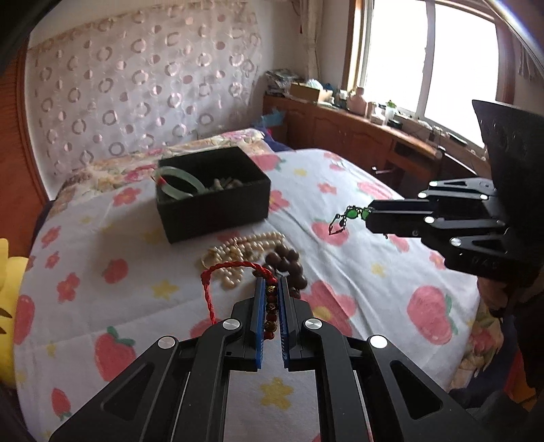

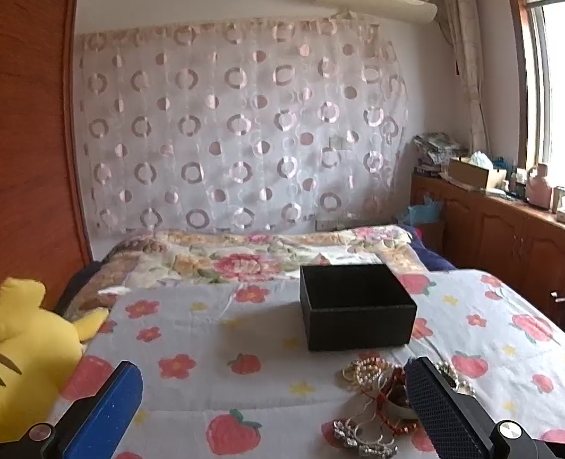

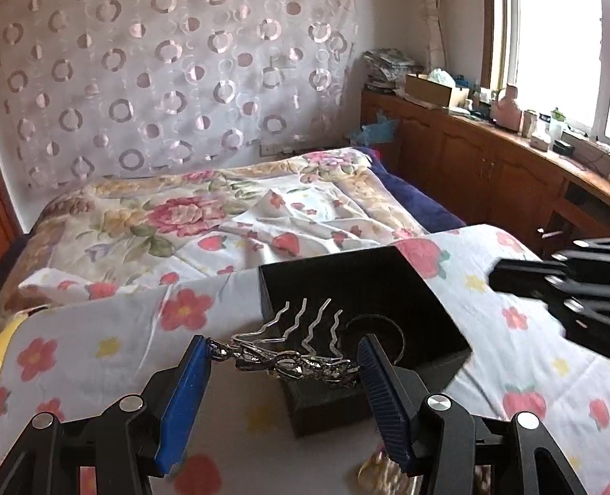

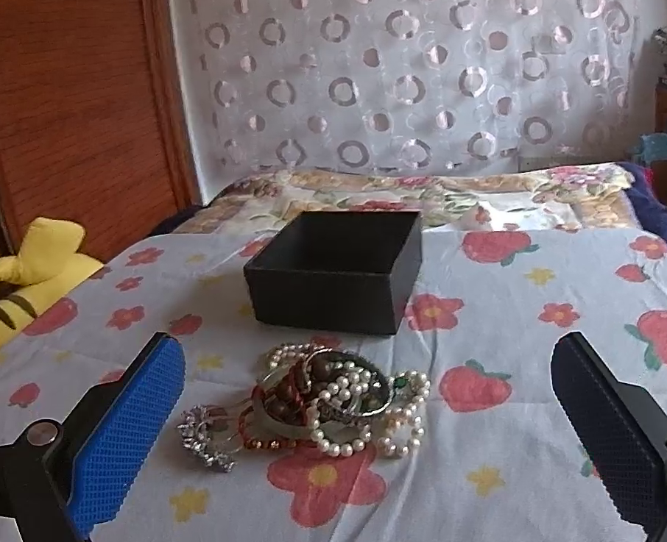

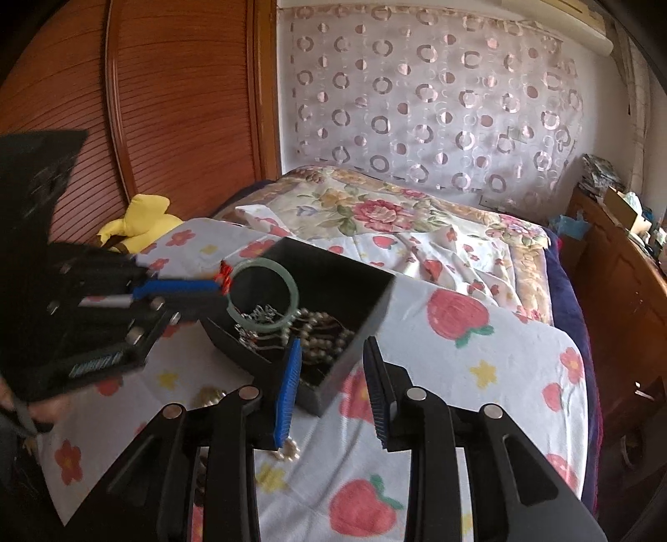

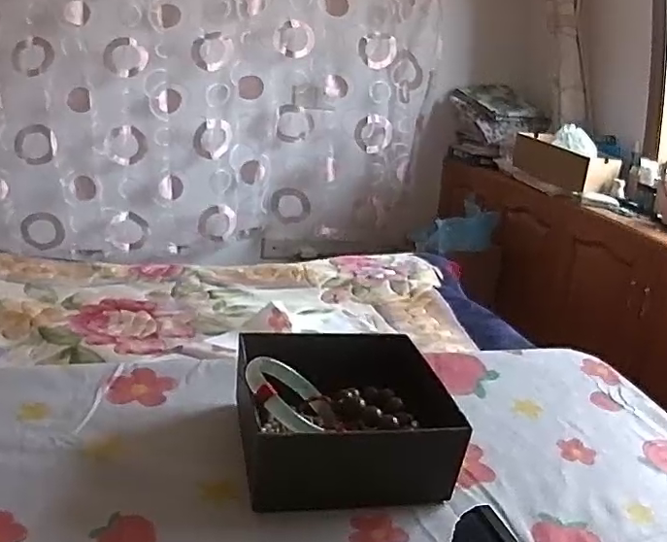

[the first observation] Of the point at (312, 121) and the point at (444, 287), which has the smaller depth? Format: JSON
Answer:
{"answer": "point at (444, 287)"}
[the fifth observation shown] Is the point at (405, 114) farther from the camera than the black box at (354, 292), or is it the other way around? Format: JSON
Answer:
{"answer": "point at (405, 114)"}
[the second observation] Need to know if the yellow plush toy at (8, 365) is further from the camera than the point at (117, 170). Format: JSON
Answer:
{"answer": false}
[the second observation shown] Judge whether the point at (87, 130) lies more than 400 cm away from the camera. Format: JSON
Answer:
{"answer": false}
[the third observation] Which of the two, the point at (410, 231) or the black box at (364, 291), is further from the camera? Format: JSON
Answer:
{"answer": "point at (410, 231)"}
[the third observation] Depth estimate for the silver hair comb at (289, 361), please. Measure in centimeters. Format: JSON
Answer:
{"answer_cm": 11.8}
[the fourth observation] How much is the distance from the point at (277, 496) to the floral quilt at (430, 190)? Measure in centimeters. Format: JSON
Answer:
{"answer_cm": 129.1}
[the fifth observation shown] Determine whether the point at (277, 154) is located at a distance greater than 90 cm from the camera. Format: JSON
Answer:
{"answer": true}
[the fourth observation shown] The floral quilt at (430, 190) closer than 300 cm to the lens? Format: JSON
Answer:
{"answer": true}
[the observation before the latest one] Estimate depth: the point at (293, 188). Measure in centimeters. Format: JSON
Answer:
{"answer_cm": 112.4}
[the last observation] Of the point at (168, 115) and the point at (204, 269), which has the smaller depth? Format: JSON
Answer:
{"answer": "point at (204, 269)"}
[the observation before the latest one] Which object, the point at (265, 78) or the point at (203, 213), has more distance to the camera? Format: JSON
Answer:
{"answer": "point at (265, 78)"}
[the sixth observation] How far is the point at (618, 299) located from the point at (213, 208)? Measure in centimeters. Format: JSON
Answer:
{"answer_cm": 145.6}
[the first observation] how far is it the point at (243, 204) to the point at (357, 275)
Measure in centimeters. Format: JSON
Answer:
{"answer_cm": 15.0}
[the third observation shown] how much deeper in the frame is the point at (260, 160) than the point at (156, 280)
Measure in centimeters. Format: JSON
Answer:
{"answer_cm": 137.3}
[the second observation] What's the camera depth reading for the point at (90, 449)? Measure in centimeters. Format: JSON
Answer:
{"answer_cm": 6.0}
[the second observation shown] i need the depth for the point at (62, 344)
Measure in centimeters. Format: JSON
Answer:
{"answer_cm": 54.0}
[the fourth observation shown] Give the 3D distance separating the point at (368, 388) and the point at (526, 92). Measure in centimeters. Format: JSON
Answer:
{"answer_cm": 207.0}
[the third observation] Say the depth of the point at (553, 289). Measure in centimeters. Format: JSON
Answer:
{"answer_cm": 13.7}
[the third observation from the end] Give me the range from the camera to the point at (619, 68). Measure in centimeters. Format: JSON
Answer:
{"answer_cm": 169.4}
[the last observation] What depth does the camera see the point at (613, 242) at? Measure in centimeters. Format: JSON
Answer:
{"answer_cm": 162.7}
